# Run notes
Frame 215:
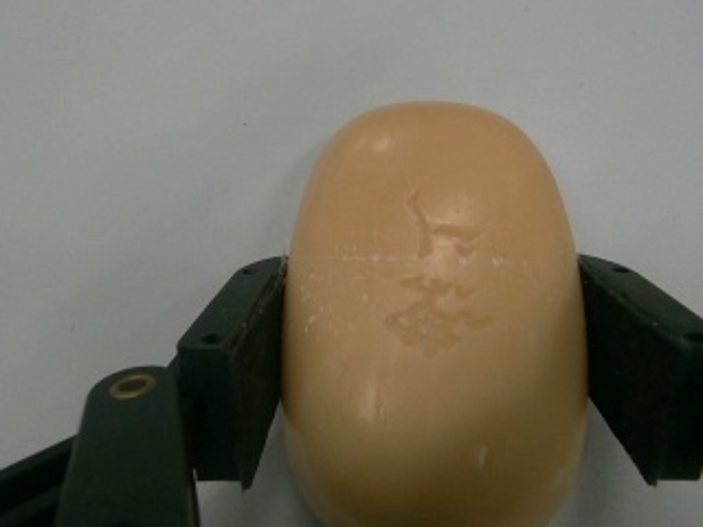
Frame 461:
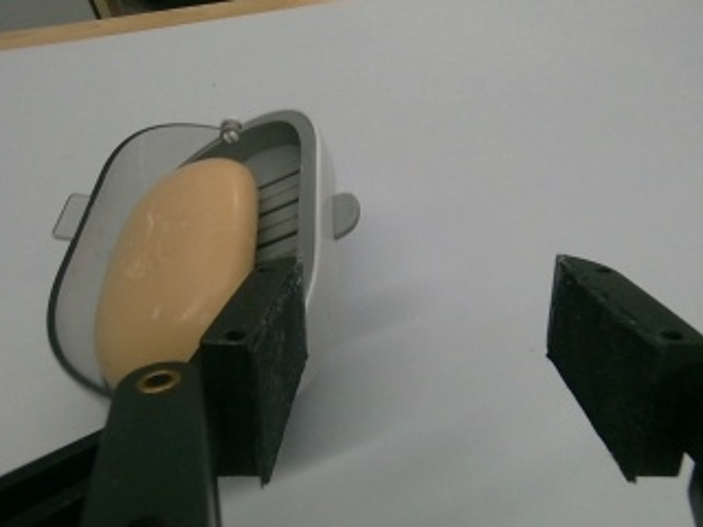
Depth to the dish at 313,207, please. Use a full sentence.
The distance from the camera to the dish at 313,207 is 15.6 cm.
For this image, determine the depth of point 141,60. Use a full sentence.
From where the picture was taken, point 141,60 is about 33.0 cm away.
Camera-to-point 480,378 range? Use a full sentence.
Seen from the camera, point 480,378 lies at a depth of 18.6 cm.
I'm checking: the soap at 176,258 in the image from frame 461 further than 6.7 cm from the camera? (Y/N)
Y.
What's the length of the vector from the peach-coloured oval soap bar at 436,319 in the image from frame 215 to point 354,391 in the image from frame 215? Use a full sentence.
The straight-line distance between the peach-coloured oval soap bar at 436,319 in the image from frame 215 and point 354,391 in the image from frame 215 is 1.6 cm.
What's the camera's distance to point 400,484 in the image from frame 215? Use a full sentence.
Point 400,484 in the image from frame 215 appears at a camera distance of 6.6 cm.
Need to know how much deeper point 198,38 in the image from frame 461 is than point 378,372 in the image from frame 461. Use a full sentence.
From the camera, point 198,38 in the image from frame 461 is more distant than point 378,372 in the image from frame 461 by 16.0 cm.
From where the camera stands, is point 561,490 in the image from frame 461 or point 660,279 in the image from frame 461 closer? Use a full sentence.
Between point 561,490 in the image from frame 461 and point 660,279 in the image from frame 461, the one more in the foreground is point 561,490 in the image from frame 461.
